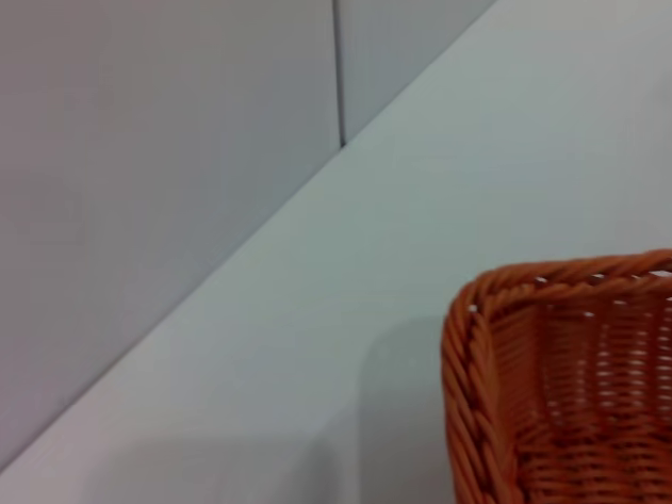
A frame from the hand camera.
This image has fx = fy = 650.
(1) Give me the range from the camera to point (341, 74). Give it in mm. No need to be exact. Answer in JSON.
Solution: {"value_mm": 362}
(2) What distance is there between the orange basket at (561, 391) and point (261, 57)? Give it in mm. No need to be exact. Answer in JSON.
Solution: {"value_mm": 200}
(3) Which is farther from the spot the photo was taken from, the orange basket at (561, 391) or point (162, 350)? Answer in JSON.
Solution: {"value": "point (162, 350)"}
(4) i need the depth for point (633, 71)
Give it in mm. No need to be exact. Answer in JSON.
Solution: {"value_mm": 442}
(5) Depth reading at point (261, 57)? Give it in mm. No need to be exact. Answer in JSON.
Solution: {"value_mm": 301}
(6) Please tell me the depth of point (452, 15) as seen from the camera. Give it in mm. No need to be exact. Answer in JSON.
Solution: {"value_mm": 436}
